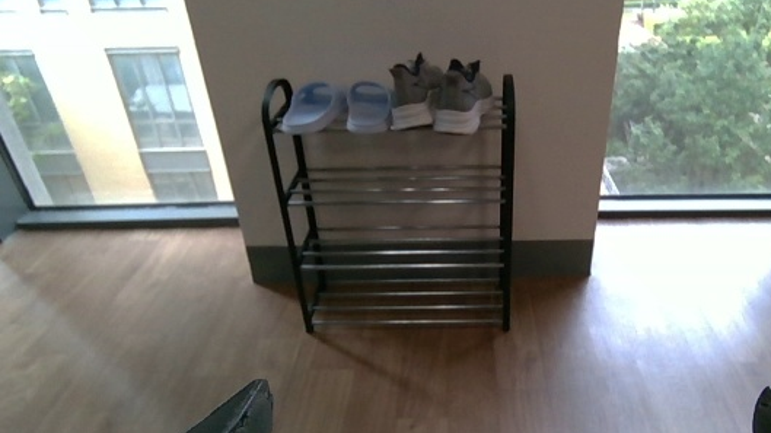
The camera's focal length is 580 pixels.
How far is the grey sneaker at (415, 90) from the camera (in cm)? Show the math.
True size ≈ 8.2 cm
Edge pixels: (393, 92), (436, 89)
Size in the image = √((436 − 393)² + (92 − 89)²) = 43 px
Depth = focal length × true size / size in the image = 580 × 8.2 / 43 = 110.6 cm
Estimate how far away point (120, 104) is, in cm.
163.5
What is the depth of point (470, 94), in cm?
112.3
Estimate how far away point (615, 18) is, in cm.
115.2
